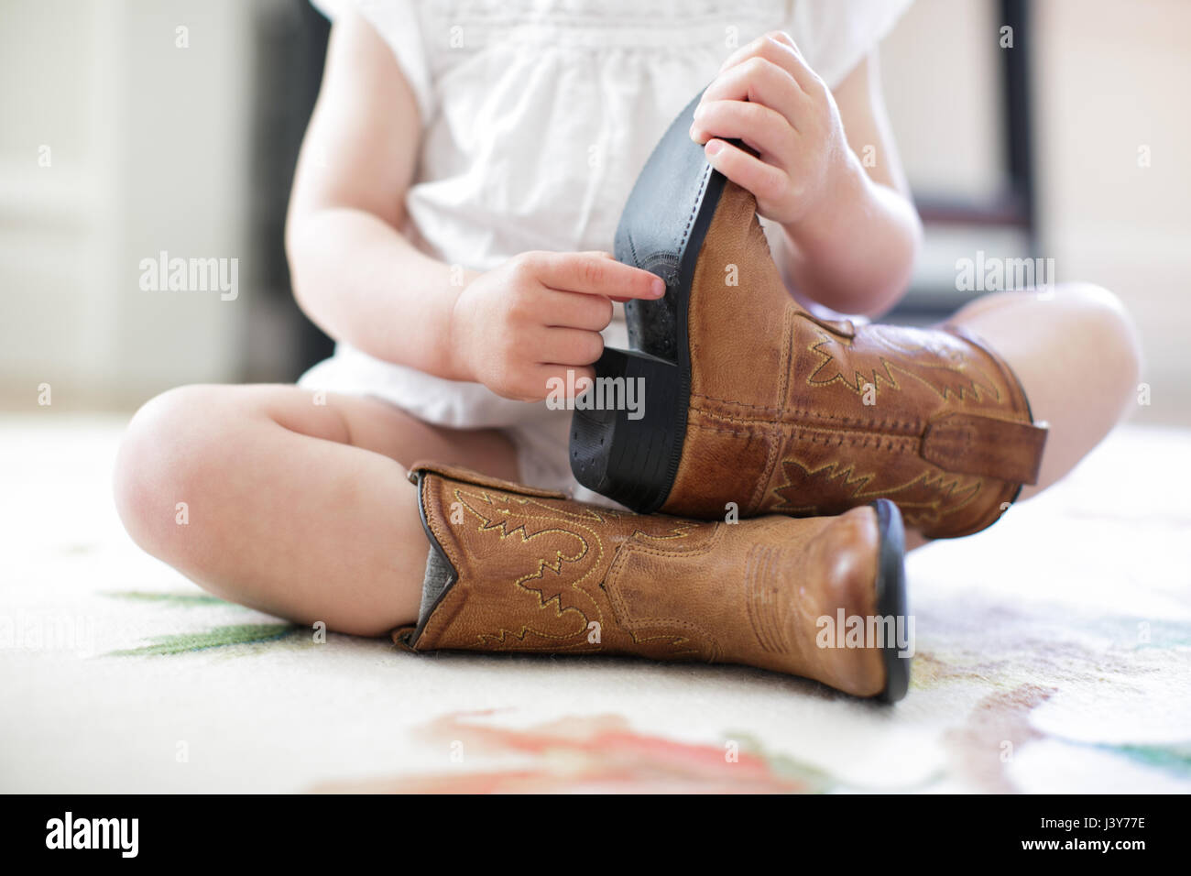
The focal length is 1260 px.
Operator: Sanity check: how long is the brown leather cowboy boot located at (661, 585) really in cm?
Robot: Around 17.5 centimeters
